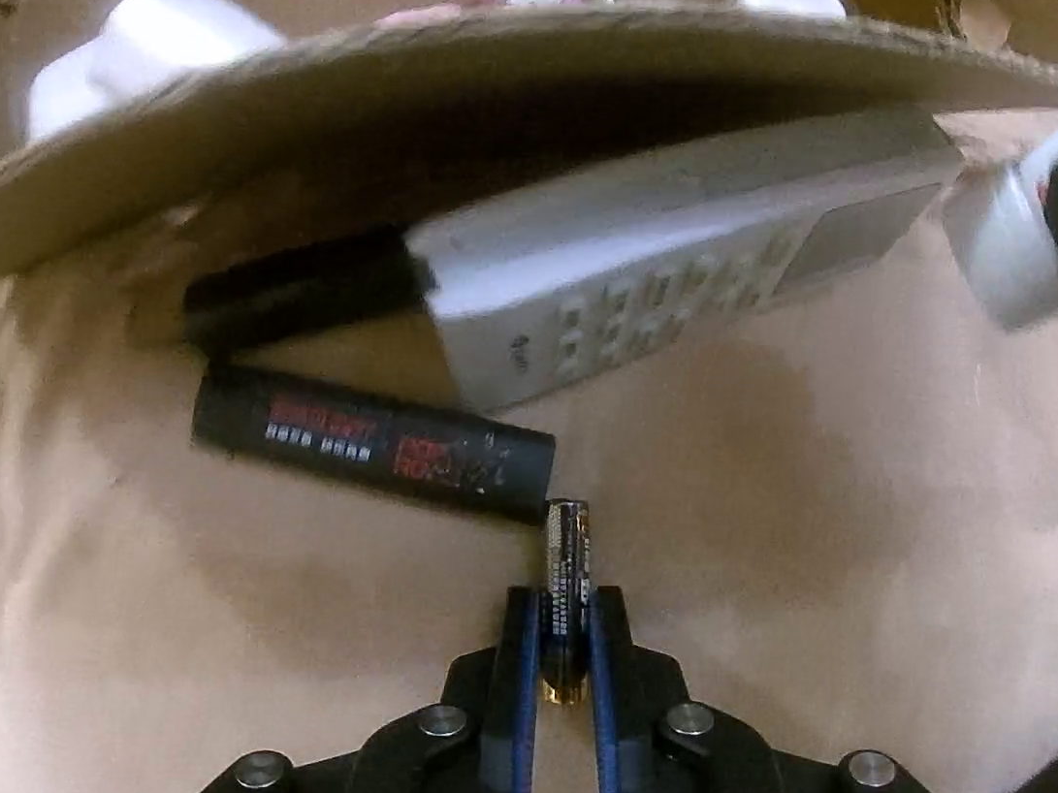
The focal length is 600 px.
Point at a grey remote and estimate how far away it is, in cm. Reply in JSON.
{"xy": [664, 282], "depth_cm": 9.8}
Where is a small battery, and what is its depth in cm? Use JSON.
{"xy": [566, 572], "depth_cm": 11.5}
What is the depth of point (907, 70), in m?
0.064
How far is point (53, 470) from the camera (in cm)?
11.0
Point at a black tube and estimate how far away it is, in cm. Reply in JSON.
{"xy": [374, 443], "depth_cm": 11.3}
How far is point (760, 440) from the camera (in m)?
0.126
